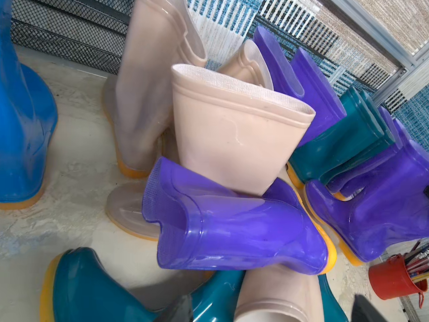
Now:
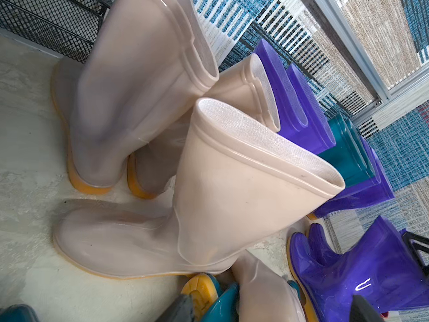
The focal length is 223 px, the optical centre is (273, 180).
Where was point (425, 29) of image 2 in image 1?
out of view
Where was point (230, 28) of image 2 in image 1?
[237, 25]
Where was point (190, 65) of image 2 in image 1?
[184, 54]
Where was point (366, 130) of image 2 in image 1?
[393, 103]
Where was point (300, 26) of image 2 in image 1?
[302, 9]
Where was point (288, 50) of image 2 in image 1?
[294, 35]
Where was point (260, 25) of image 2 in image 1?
[263, 17]
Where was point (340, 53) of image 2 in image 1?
[349, 27]
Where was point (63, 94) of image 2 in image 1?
[111, 103]
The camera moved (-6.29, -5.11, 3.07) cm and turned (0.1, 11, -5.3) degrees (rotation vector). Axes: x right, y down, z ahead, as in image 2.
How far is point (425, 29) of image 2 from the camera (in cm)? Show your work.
In image 1: out of view, so can't triangulate
Depth ~ 62.0 cm
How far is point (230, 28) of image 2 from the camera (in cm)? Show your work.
In image 1: (237, 25)
Lens distortion: small, but non-square pixels can throw off triangulation
Depth ~ 48.4 cm
